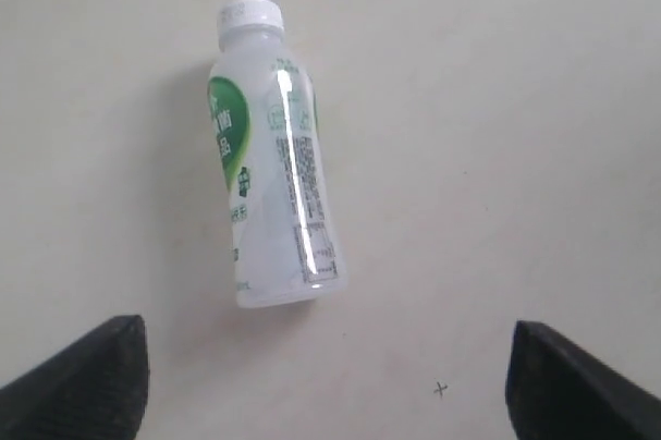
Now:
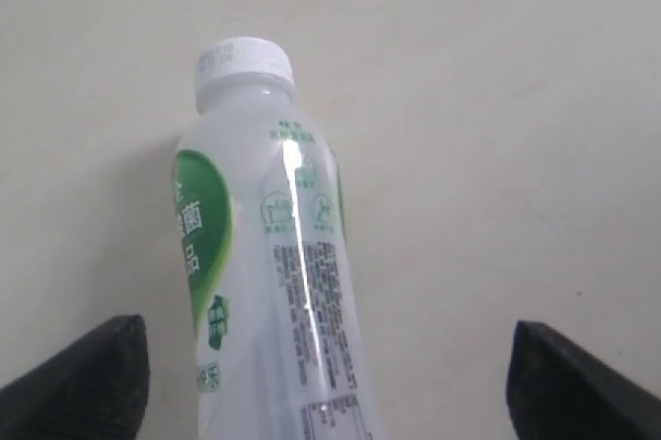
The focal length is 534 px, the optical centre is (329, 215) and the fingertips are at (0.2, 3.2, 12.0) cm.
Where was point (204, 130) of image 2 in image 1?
[228, 63]
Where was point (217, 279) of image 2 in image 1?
[242, 158]
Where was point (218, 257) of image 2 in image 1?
[243, 144]
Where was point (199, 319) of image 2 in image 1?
[232, 181]
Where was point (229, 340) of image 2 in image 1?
[251, 191]
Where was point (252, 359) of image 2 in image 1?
[265, 201]
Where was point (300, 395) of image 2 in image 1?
[293, 220]
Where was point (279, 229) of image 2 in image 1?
[278, 127]
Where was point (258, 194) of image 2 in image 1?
[265, 105]
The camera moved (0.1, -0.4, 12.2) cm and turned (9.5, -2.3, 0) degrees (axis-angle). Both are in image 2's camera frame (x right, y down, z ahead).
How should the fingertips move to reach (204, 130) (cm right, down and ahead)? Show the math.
Match in image 1: (228, 63)
Lens distortion: small
Without the rotation = (228, 63) rotated by (-9.5, 2.3, 0) degrees = (253, 156)
Shift in x = 253 - 204 = 49 px
Pixels from centre = 253 - 329 = -76 px
Depth = (focal length * move right - pixels from centre * move ahead) / shift = (534 * 0.1 - (-76) * 12.2) / 49 = (53.4 - (-927.2)) / 49 = 980.6 / 49 = 20.0 cm
Right of the camera = (x - centre x) * depth / focal length = (204 - 329) * 20.0 / 534 = -4.7 cm
Down from the camera = (y - centre y) * depth / focal length = (130 - 215) * 20.0 / 534 = -3.2 cm
From the fingertips = (right, down, depth) - fingertips = (-4.7, -3.2, 20.0) - (0.2, 3.2, 12.0) = (-4.9, -6.4, 8.0) cm
Would closing now pinch that exact spot? no
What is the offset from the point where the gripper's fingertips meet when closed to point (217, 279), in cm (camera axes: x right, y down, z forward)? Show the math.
Match in image 1: (242, 158)
Lens distortion: small
Without the rotation = (242, 158) rotated by (-9.5, 2.3, 0) degrees = (264, 247)
Shift in x = 264 - 217 = 47 px
Pixels from centre = 264 - 329 = -65 px
Depth = (focal length * move right - pixels from centre * move ahead) / shift = (534 * 0.1 - (-65) * 12.2) / 47 = (53.4 - (-793)) / 47 = 846.4 / 47 = 18.0 cm
Right of the camera = (x - centre x) * depth / focal length = (217 - 329) * 18.0 / 534 = -3.8 cm
Down from the camera = (y - centre y) * depth / focal length = (279 - 215) * 18.0 / 534 = 2.2 cm
From the fingertips = (right, down, depth) - fingertips = (-3.8, 2.2, 18.0) - (0.2, 3.2, 12.0) = (-4.0, -1.0, 6.0) cm
Would closing now pinch that exact spot? no
